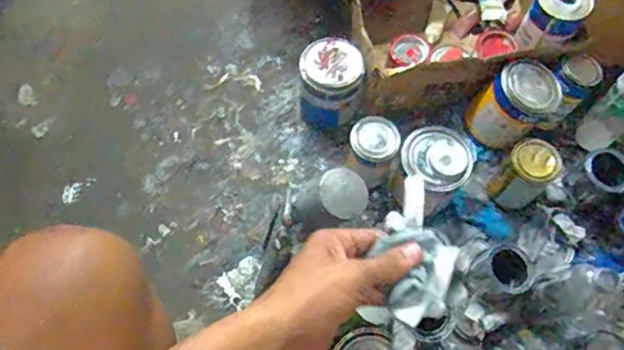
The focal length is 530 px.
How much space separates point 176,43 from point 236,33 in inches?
5.11

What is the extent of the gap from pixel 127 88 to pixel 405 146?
527 millimetres

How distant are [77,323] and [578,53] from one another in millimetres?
814

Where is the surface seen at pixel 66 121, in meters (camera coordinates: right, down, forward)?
(-0.433, -0.095, 0.944)

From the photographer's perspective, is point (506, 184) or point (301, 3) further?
point (301, 3)

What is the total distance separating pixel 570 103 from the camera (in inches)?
34.00

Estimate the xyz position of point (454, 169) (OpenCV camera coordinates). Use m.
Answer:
(0.207, -0.008, 0.776)

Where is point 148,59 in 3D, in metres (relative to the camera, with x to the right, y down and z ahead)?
(-0.317, -0.223, 1.033)

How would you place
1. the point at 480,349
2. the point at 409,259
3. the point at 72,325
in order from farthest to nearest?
1. the point at 480,349
2. the point at 409,259
3. the point at 72,325

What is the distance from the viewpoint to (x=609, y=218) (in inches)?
32.91

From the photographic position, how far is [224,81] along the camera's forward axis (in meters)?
0.978

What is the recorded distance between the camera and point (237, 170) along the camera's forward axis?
91.0 centimetres

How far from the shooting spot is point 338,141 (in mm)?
928

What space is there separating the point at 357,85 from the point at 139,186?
0.398 m

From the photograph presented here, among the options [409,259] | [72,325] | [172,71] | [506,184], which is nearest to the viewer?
[72,325]

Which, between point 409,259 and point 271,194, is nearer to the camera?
point 409,259

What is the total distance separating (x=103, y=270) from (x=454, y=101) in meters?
0.683

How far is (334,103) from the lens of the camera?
854 millimetres

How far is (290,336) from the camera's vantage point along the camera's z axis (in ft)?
1.199

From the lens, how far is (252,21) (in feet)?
3.369

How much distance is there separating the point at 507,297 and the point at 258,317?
0.535 metres

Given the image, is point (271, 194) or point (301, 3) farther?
point (301, 3)

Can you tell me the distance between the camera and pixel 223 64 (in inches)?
39.13
